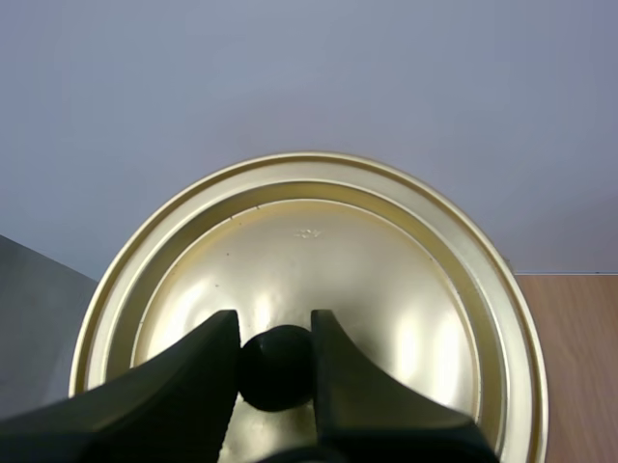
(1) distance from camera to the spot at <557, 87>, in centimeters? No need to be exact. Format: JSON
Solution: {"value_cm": 18}
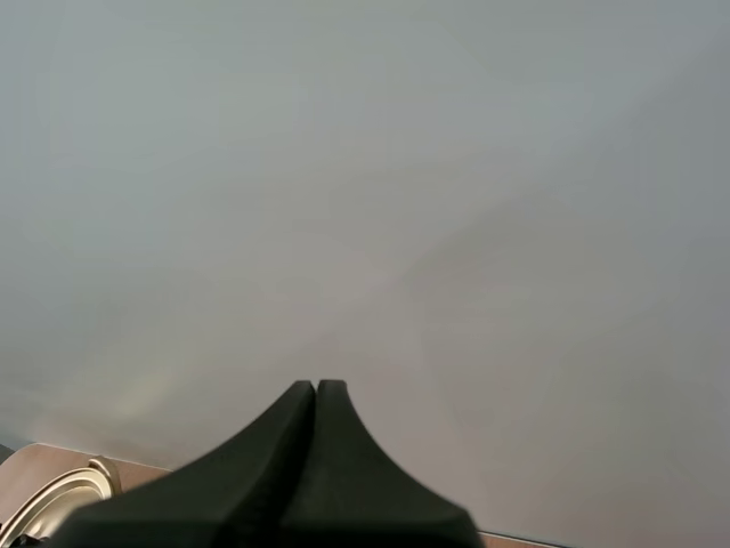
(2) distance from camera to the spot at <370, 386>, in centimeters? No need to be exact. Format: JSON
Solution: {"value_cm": 35}
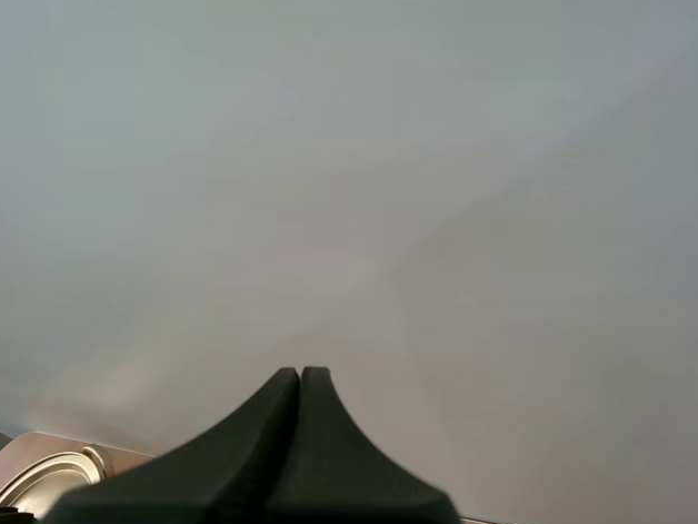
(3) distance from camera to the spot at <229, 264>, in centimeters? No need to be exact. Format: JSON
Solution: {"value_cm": 32}
